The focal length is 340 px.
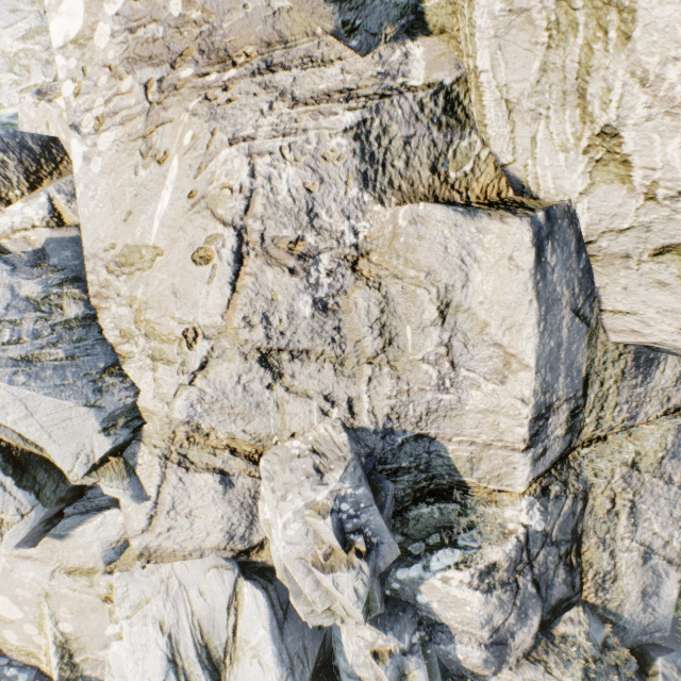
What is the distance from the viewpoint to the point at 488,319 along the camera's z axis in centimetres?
586

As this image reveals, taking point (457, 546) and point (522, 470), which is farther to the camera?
point (457, 546)

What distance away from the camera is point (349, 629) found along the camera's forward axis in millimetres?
7465

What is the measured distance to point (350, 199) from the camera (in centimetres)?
583

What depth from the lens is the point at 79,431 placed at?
6.55 m

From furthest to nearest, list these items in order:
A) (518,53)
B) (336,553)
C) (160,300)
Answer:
(160,300), (336,553), (518,53)

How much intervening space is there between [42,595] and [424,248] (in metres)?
11.8

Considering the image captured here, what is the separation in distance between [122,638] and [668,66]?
1315 cm

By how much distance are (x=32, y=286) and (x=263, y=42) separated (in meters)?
6.38

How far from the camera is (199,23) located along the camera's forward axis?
5980 mm

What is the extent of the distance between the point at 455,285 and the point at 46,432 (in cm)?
807

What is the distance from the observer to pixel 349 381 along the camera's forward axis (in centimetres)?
658

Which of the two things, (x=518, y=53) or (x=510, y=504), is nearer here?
(x=518, y=53)

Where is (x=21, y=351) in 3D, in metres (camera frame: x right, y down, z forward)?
(-5.95, 0.21, 6.36)

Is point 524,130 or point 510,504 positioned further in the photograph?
point 510,504

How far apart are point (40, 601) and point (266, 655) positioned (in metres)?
5.85

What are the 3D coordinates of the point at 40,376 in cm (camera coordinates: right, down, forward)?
(-556, 66, 632)

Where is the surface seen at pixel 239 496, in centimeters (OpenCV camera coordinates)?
(-212, 328, 717)

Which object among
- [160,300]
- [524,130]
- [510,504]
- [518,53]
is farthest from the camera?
[510,504]

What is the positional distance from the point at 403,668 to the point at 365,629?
121 centimetres

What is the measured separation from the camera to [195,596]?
7.51 meters

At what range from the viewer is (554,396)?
645 cm

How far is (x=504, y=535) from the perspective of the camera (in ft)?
23.4
